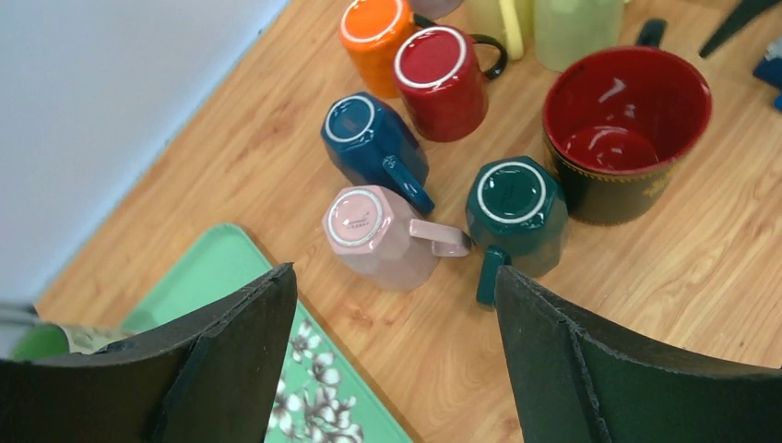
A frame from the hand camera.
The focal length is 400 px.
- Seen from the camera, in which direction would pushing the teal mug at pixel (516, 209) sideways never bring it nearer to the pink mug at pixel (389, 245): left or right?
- Right.
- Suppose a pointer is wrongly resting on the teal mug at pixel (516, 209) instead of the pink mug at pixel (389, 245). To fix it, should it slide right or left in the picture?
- Left.
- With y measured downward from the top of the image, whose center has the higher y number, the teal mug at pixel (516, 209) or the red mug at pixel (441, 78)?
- The teal mug.
